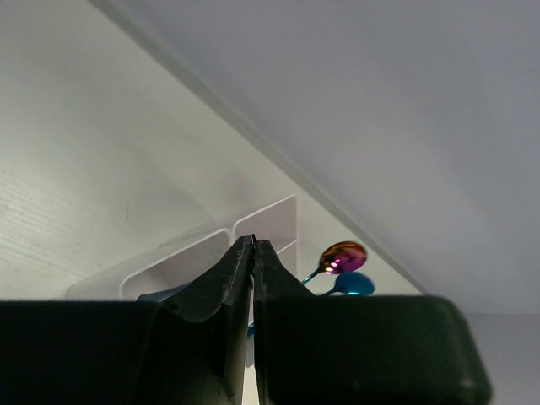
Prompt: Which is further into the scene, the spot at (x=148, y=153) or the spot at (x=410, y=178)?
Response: spot at (x=410, y=178)

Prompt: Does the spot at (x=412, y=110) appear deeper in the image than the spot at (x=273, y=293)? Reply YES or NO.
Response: YES

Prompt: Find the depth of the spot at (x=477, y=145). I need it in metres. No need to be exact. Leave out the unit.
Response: 0.44

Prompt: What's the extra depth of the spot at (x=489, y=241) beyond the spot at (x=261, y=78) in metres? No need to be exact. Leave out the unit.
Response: 0.19

